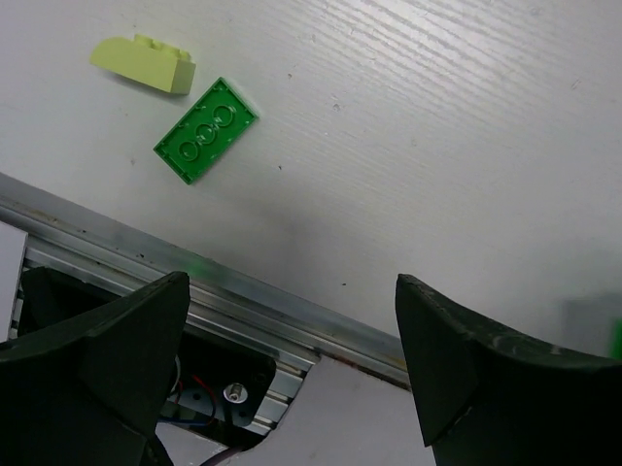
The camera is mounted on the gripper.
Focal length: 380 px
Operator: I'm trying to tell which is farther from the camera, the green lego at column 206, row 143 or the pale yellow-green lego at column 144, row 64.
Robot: the green lego
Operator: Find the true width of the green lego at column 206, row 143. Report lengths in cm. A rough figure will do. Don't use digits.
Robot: three centimetres
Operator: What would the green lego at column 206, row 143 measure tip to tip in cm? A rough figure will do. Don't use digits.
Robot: six centimetres
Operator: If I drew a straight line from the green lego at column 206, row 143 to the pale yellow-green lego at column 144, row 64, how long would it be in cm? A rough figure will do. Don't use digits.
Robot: five centimetres
